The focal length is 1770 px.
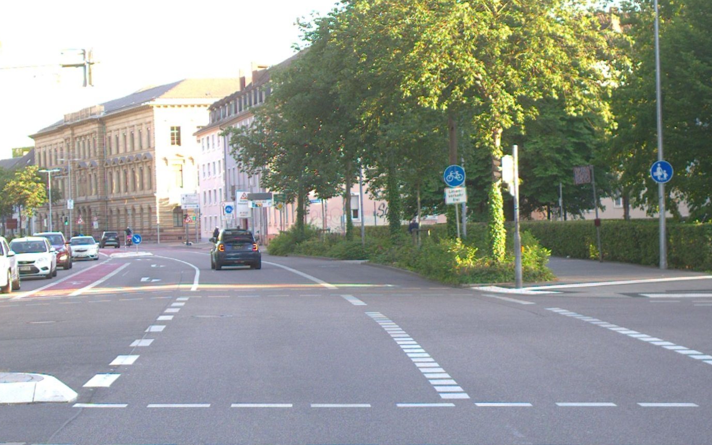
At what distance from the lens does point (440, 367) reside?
19.3 m

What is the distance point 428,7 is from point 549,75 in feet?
12.3

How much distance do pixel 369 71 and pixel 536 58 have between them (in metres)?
4.35

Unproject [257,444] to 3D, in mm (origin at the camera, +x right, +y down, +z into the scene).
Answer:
(-694, 1551, 12388)

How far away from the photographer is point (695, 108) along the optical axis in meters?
47.5

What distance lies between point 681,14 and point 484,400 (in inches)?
1627

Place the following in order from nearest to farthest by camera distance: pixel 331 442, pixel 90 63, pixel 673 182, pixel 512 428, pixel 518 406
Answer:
pixel 331 442 < pixel 512 428 < pixel 518 406 < pixel 90 63 < pixel 673 182

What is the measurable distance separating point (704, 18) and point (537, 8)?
7.61 metres

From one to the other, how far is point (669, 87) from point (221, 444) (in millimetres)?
41360

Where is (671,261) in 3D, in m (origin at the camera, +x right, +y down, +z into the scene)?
(8.99, 1.11, 50.63)

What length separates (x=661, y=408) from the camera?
1507 cm

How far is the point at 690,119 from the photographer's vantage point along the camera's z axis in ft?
158

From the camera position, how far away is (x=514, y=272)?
43658 millimetres

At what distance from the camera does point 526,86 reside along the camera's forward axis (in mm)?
43715

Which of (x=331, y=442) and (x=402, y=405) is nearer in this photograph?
(x=331, y=442)

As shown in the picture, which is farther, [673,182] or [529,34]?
[673,182]

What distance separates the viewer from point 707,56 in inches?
1821

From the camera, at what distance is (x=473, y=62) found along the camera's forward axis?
41.0 meters

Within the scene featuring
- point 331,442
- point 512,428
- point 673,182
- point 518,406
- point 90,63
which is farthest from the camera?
point 673,182

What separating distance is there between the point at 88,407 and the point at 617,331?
1157 centimetres

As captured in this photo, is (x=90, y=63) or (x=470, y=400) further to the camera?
(x=90, y=63)

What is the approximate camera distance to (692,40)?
48.6m

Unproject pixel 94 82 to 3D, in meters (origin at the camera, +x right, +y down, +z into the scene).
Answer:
(-6.17, -3.28, 41.56)
